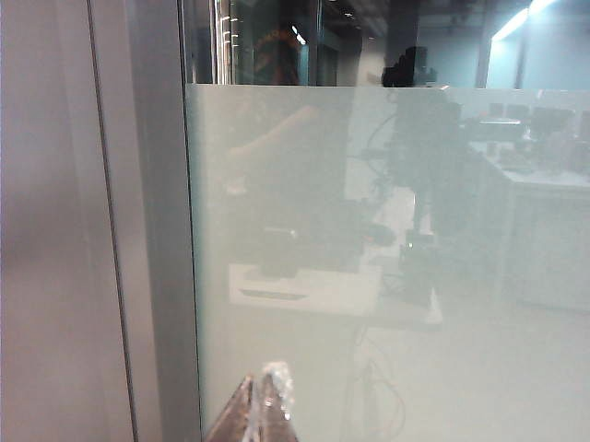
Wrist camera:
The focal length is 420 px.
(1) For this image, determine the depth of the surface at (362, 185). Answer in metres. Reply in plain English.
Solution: Roughly 0.327 metres.
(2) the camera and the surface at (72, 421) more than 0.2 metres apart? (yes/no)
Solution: Yes
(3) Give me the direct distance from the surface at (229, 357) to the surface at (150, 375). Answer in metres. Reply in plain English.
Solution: Around 0.074 metres.
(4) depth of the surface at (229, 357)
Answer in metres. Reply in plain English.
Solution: 0.399 metres, roughly.
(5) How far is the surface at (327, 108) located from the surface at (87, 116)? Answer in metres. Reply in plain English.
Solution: Estimated: 0.170 metres.
